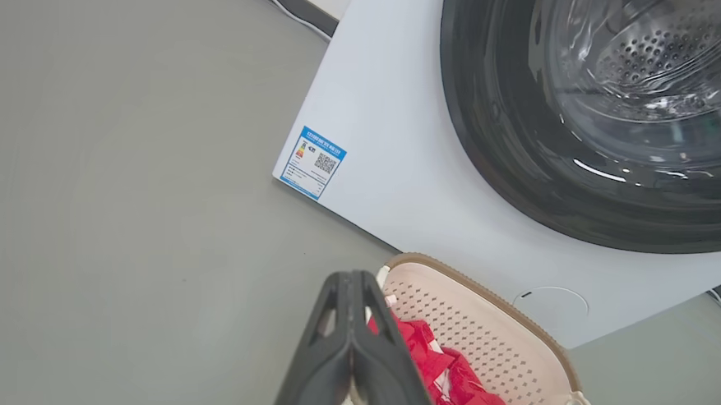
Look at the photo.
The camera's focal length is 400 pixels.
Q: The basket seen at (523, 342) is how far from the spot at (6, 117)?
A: roughly 27.4 inches
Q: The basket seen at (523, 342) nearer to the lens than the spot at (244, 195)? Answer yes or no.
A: yes
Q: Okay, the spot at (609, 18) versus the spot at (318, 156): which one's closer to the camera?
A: the spot at (609, 18)
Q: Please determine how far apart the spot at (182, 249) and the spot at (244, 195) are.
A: roughly 5.3 inches
